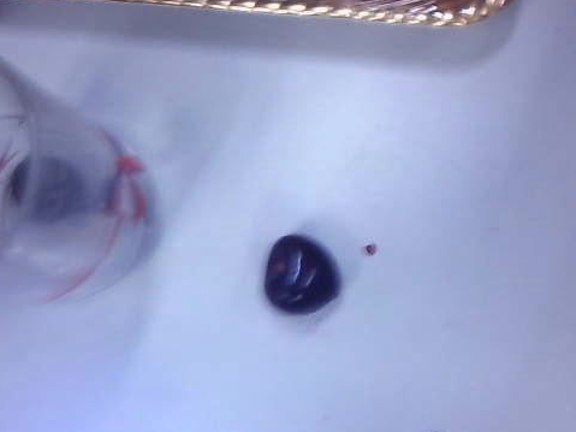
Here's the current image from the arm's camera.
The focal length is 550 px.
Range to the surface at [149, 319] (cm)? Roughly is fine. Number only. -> 22
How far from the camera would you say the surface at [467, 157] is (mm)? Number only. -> 213
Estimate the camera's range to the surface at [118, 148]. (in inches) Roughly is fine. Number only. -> 9
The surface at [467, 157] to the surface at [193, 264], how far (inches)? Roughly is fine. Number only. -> 5
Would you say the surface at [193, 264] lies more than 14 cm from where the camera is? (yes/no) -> yes
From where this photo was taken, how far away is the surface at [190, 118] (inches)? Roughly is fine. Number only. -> 9
